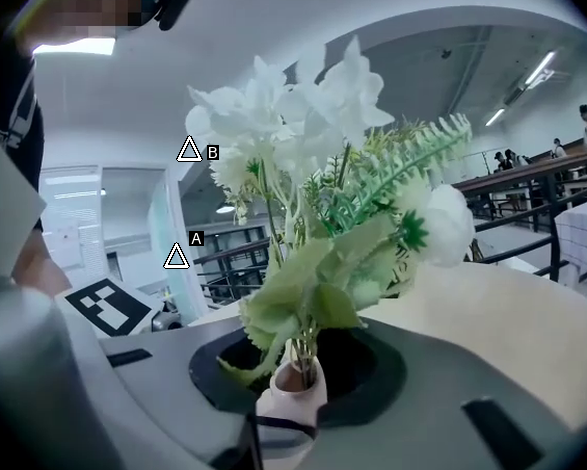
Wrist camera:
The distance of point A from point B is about 1.42 m.
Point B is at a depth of 1.71 m.
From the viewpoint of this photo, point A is 1.82 m away.
